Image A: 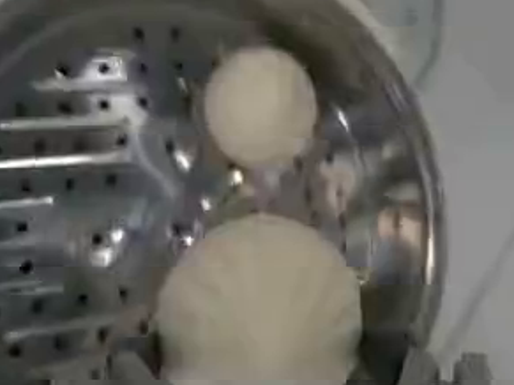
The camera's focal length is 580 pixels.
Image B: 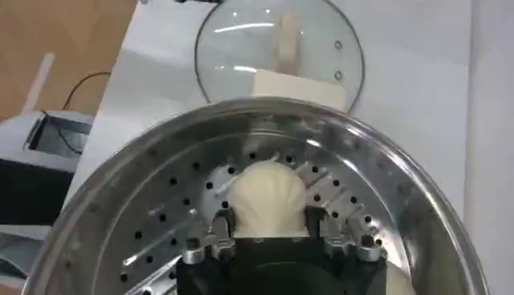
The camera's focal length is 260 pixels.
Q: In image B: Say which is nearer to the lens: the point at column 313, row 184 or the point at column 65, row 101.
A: The point at column 313, row 184.
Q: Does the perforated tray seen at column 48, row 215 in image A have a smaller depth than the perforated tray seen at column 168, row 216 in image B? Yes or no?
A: No.
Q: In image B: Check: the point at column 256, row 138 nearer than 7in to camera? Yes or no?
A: No.
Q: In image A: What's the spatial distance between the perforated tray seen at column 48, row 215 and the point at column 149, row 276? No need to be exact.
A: 3in.
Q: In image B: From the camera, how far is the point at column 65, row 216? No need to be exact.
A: 6in.
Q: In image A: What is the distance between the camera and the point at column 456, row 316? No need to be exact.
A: 24in.
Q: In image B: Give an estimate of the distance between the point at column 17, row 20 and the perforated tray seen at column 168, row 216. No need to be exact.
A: 61in.
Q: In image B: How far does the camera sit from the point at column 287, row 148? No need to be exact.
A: 10in.
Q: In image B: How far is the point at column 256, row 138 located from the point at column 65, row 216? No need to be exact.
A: 6in.
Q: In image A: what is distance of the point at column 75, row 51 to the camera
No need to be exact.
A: 14in.
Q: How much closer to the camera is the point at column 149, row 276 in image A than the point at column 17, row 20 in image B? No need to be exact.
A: 33in.
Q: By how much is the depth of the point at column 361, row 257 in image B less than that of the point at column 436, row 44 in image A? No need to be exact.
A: 20in.
